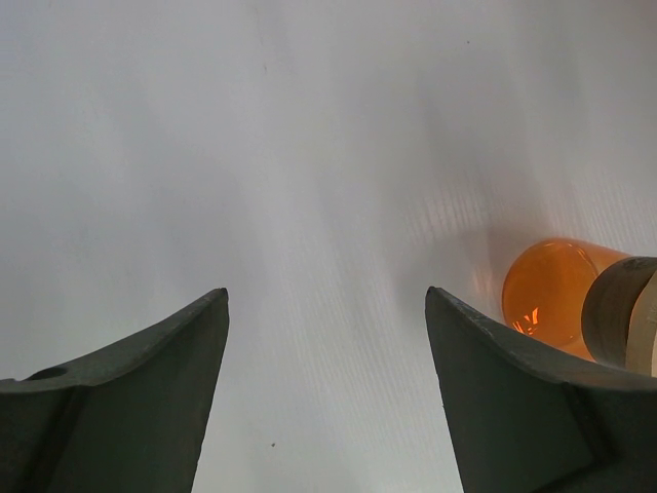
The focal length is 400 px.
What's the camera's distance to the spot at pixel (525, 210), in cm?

29.4 centimetres.

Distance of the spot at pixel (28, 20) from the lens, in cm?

25.5 centimetres.

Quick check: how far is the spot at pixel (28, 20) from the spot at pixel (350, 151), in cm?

22.5 centimetres.

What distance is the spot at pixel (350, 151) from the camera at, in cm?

27.9 centimetres.

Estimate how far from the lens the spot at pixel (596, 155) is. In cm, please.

30.0 centimetres.

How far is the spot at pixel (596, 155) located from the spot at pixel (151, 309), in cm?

34.3 centimetres.

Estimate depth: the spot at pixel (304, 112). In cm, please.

27.5 centimetres.

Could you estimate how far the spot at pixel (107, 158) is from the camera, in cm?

26.1 centimetres.

